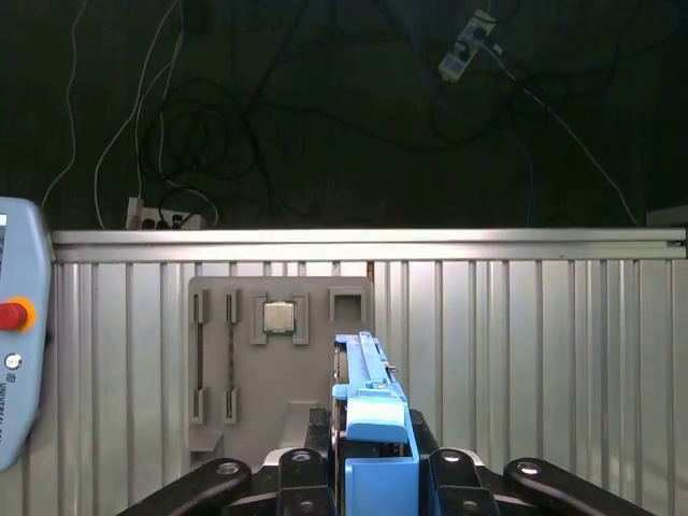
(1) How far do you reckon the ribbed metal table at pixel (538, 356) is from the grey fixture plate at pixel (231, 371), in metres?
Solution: 0.36 metres
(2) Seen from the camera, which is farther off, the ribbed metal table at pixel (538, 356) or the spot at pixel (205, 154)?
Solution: the spot at pixel (205, 154)
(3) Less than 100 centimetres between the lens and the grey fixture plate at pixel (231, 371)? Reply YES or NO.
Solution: YES
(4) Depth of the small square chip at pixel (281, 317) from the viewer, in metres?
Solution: 0.47 metres
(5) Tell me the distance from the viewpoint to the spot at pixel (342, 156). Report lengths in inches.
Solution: 53 inches
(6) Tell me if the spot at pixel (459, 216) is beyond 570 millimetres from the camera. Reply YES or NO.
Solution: YES
